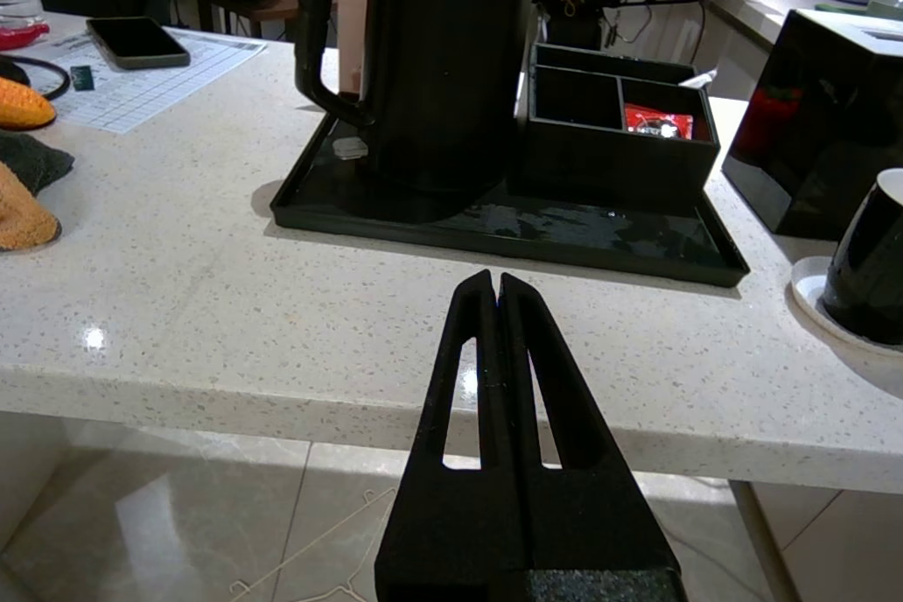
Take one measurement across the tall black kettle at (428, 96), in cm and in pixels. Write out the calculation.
Physical span ≈ 16.3 cm
Edges: (307, 96), (515, 96)
Span in the image = 515 - 307 = 208 px
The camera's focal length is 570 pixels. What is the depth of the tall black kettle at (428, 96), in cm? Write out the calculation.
Distance from the camera = focal length × physical span / span in the image = 570 × 16.3 / 208 = 44.7 cm
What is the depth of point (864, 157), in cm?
45.6
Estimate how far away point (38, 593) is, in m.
1.06
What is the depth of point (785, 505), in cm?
116.6
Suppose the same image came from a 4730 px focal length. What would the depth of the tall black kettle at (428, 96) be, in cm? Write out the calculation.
Distance from the camera = focal length × physical span / span in the image = 4730 × 16.3 / 208 = 370.7 cm
